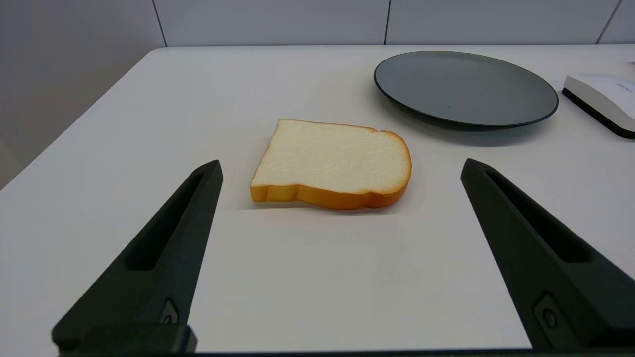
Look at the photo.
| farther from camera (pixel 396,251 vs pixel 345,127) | pixel 345,127 |
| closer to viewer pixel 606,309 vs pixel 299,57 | pixel 606,309 |
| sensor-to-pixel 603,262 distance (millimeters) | 73 |
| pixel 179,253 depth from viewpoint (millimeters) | 80 |
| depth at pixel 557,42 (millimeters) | 602 |
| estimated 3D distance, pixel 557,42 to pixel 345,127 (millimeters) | 541 |
